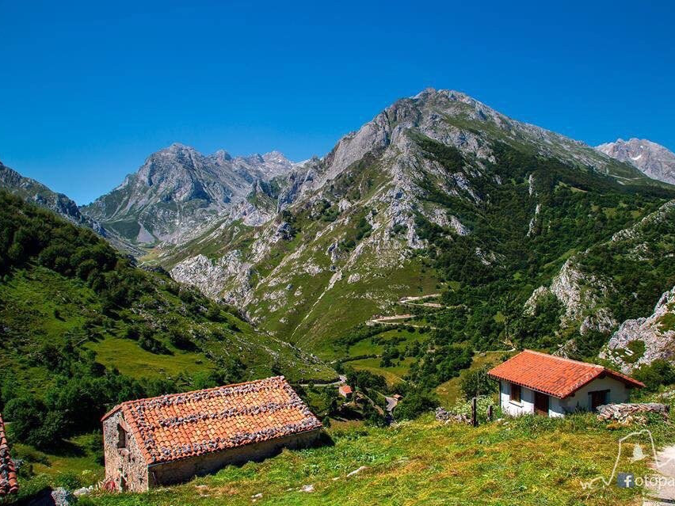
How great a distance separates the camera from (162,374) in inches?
2532

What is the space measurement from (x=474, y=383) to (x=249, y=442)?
202 ft

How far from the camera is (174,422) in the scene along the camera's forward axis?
25.3 meters

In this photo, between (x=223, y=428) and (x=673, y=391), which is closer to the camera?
(x=223, y=428)

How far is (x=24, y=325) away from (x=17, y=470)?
153ft

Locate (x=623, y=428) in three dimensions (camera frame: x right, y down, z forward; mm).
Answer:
(14092, 8609, 20300)

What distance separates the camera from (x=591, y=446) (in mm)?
17826

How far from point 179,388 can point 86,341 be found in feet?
73.3

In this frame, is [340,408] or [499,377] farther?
[340,408]

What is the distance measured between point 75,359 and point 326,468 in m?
53.6

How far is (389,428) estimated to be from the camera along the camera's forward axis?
104 ft

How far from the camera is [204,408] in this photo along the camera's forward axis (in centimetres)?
2697

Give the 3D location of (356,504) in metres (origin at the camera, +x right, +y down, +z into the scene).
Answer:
(0.71, 9.10, 15.14)

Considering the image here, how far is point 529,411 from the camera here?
2854cm

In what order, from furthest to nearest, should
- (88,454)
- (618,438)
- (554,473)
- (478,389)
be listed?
1. (478,389)
2. (88,454)
3. (618,438)
4. (554,473)

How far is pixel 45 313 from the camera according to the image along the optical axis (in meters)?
71.5

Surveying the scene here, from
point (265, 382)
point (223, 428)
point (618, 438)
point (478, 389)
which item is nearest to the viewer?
point (618, 438)

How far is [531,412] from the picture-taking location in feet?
92.4

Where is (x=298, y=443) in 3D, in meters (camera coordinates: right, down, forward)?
(-2.43, 11.93, 26.28)

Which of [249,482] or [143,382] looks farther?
[143,382]

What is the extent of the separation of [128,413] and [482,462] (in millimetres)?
20117

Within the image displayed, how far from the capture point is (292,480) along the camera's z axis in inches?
815

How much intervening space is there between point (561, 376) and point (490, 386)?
49.3 meters
